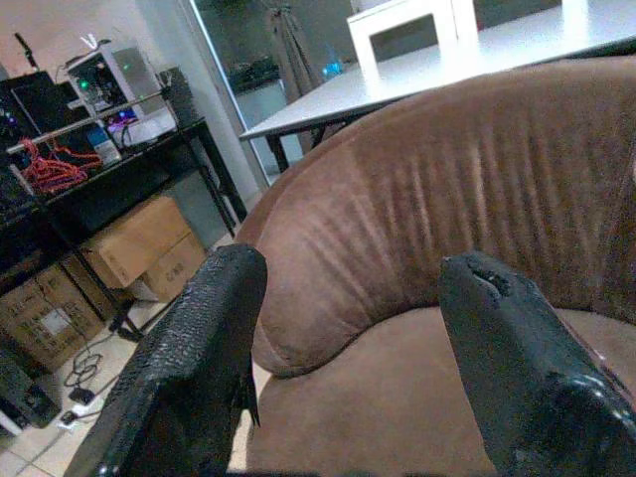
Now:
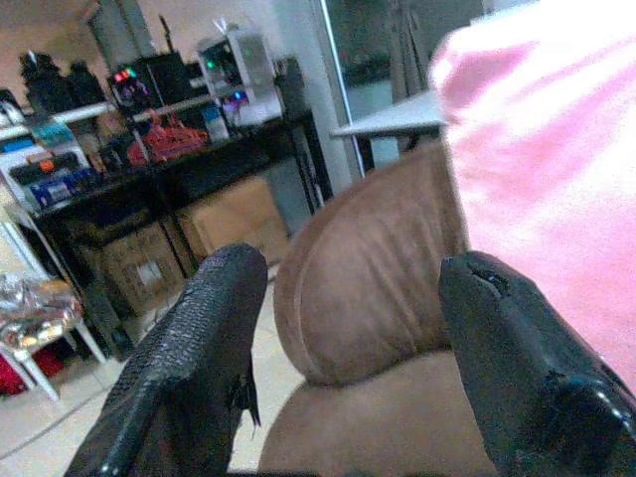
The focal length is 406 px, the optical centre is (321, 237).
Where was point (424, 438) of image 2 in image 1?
[401, 393]
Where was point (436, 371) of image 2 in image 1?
[393, 334]
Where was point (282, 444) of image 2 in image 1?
[267, 442]
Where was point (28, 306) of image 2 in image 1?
out of view
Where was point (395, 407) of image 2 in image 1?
[366, 376]
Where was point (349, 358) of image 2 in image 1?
[312, 343]
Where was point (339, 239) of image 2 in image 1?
[280, 231]
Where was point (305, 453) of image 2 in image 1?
[294, 442]
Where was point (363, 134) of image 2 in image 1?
[273, 131]
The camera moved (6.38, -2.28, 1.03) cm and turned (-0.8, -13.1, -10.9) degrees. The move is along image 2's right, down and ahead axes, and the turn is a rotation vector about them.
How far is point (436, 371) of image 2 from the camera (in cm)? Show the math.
In image 1: (393, 334)
Lens distortion: small
Corrected for the turn = (393, 334) rotated by (0.8, 13.1, 10.9) degrees = (472, 356)
Shift in x = 472 - 436 = 36 px
Pixels from centre = 472 - 321 = 151 px
Depth = (focal length * move right - pixels from centre * move ahead) / shift = (406 * 6.38 - 151 * 1.03) / 36 = (2590.28 - 155.53) / 36 = 2434.75 / 36 = 67.6 cm
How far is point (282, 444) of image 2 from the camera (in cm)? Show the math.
In image 1: (267, 442)
Lens distortion: small
Corrected for the turn = (267, 442) rotated by (0.8, 13.1, 10.9) degrees = (323, 427)
Shift in x = 323 - 282 = 41 px
Pixels from centre = 323 - 321 = 2 px
Depth = (focal length * move right - pixels from centre * move ahead) / shift = (406 * 6.38 - 2 * 1.03) / 41 = (2590.28 - 2.06) / 41 = 2588.22 / 41 = 63.1 cm
